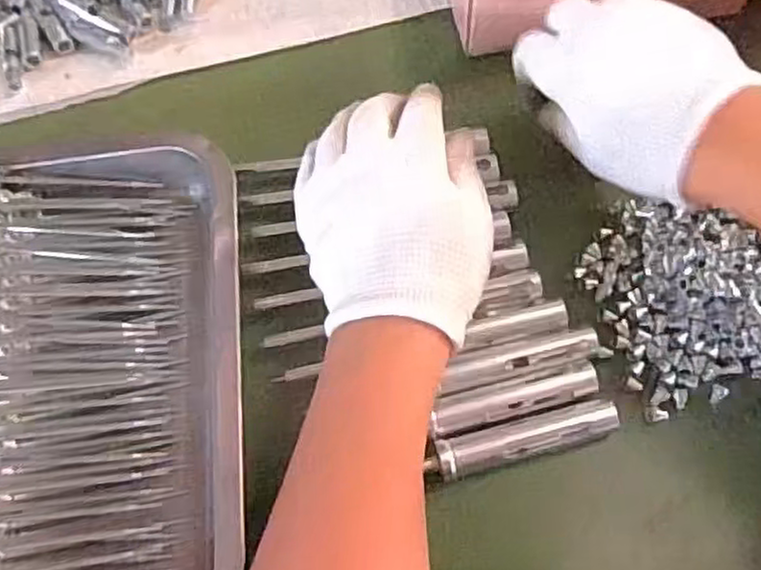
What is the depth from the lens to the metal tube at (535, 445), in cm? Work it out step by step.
Opposite edges: (425, 467), (618, 414)
Actual span across the view ≈ 9.5 cm
Span in the image = √((618 - 425)² + (467 - 414)²) = 200 px
Focal length ≈ 710 px
Depth = focal length × actual span / span in the image = 710 × 9.5 / 200 = 33.7 cm
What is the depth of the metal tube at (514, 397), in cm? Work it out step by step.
Opposite edges: (430, 424), (598, 378)
Actual span across the view ≈ 8.5 cm
Span in the image = √((598 - 430)² + (424 - 378)²) = 174 px
Depth = focal length × actual span / span in the image = 710 × 8.5 / 174 = 34.7 cm
